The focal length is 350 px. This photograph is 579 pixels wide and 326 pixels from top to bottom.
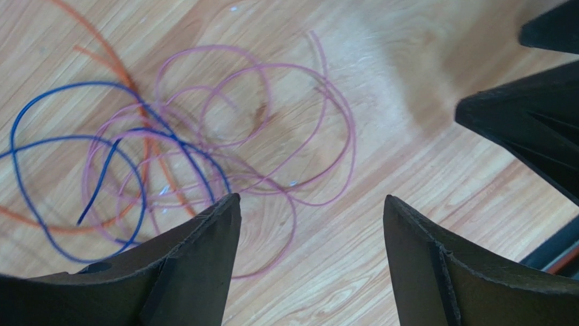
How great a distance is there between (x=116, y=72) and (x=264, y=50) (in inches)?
3.32

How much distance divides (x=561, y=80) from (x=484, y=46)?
0.318 ft

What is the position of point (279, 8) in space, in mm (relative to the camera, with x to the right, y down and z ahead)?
(-5, -87, 196)

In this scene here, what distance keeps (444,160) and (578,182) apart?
90 mm

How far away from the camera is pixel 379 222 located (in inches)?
9.09

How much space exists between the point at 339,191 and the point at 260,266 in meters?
0.074

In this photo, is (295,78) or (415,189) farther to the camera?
(415,189)

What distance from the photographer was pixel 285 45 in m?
0.201

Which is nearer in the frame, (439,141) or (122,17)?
(122,17)

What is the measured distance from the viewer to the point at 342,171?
0.725ft

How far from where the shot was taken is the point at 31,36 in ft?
0.644

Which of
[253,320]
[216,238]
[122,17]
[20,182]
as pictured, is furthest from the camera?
[253,320]

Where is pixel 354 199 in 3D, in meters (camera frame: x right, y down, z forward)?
(0.043, 0.024, 0.226)

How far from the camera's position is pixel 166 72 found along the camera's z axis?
0.203 meters

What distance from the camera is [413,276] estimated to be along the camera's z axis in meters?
0.102

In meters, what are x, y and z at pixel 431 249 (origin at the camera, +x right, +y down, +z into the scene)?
(0.037, 0.022, 0.088)

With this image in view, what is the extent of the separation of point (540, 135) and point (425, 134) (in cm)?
7.9

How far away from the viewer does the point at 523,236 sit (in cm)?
23.8

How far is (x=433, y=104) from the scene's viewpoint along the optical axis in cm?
21.2

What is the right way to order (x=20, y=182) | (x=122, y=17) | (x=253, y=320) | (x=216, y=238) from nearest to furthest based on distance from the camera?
(x=216, y=238), (x=122, y=17), (x=20, y=182), (x=253, y=320)

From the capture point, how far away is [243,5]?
0.195 metres

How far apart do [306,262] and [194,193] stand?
3.44 inches

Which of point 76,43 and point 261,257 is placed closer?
point 76,43
